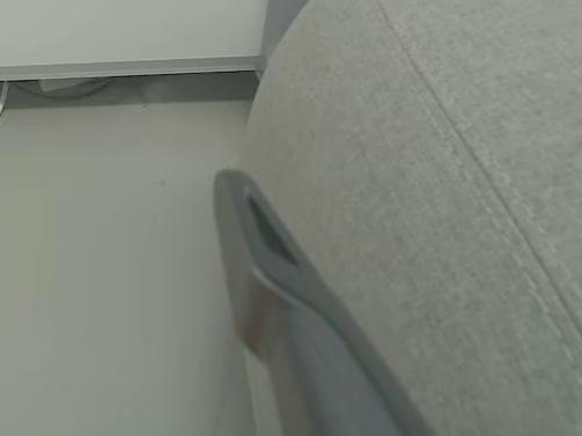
Operator: Find which of the spot at <455, 21> and the spot at <171, 398> lies farther from the camera.
Robot: Farther: the spot at <171, 398>
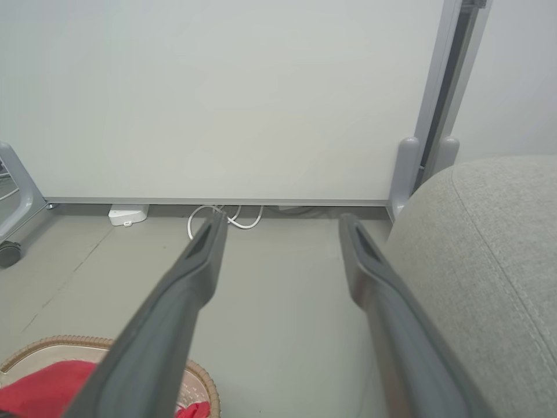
Operator: Find which of the pale panel located at <206, 99> and the spot at <483, 310> lies farther from the camera.
Robot: Farther: the pale panel located at <206, 99>
